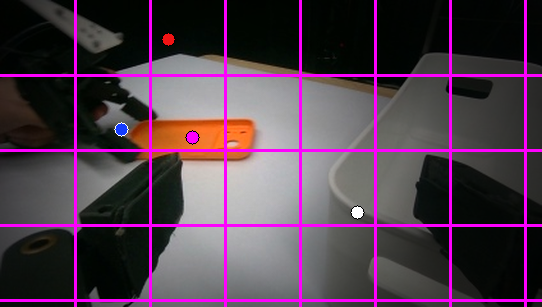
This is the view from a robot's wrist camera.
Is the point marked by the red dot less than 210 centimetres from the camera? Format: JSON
{"estimate": true}
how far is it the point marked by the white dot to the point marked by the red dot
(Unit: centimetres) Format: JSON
{"estimate_cm": 149.3}
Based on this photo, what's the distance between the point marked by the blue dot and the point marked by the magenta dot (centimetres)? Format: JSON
{"estimate_cm": 10.4}
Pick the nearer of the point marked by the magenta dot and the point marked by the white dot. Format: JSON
{"estimate": "point marked by the white dot"}
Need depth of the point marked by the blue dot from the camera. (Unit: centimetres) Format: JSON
{"estimate_cm": 36.6}
